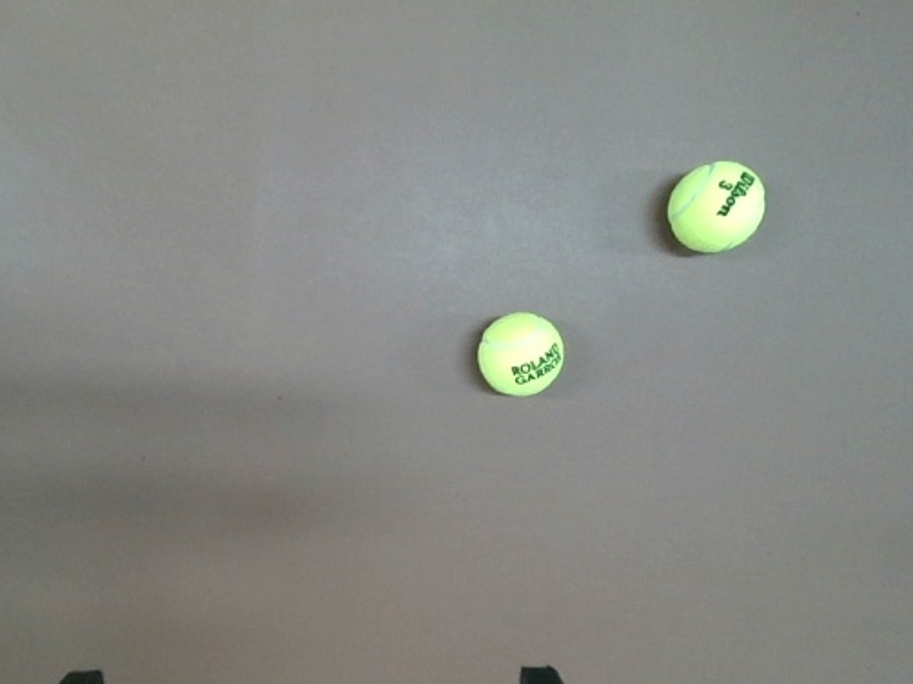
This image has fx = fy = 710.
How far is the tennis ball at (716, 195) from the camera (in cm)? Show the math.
Physical span ≈ 6.7 cm
Opposite edges: (716, 162), (716, 251)
Apparent span = 251 − 162 = 89 px
Distance from the camera = focal length × physical span ÷ apparent span = 710 × 6.7 ÷ 89 = 53.4 cm
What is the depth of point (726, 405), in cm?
61.6
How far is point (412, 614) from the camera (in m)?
0.66
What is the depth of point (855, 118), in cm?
57.2
